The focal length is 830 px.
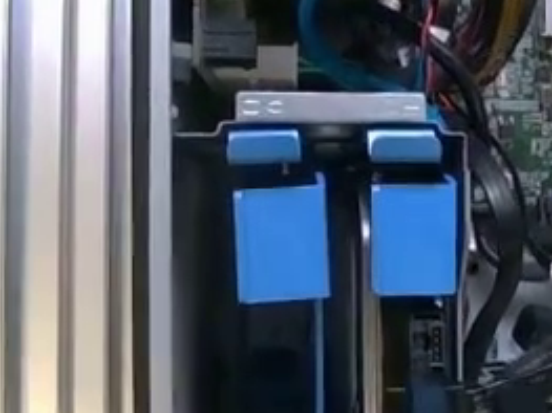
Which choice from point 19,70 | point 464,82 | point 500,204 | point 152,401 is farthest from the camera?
point 19,70

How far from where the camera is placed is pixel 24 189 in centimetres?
34.7

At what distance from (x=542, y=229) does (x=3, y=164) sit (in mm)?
216

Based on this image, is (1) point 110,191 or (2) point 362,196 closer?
(2) point 362,196

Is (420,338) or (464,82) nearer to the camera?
(420,338)

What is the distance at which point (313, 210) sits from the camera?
0.192 m

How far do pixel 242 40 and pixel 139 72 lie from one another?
36 millimetres

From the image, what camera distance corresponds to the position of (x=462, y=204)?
0.636 feet

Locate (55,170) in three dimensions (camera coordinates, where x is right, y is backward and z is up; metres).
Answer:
(-0.086, -0.347, 0.015)

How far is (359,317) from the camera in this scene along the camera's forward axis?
202 mm

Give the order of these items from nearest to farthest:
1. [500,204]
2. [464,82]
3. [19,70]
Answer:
[500,204] < [464,82] < [19,70]

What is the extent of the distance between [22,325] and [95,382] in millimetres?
36

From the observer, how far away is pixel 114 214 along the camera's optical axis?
347mm

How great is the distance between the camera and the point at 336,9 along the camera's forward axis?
0.262 meters

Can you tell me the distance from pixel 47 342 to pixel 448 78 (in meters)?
0.196

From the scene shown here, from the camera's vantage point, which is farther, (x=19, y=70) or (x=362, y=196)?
(x=19, y=70)

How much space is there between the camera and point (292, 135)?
0.189 metres

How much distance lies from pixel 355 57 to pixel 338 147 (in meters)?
0.071

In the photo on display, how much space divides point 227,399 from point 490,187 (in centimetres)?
14.8

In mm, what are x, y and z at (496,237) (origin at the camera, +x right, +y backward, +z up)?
(62, -227, -9)

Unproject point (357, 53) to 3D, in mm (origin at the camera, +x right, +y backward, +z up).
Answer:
(26, -259, 48)

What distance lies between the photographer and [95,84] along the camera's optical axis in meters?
0.346

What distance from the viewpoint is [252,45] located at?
0.208 meters
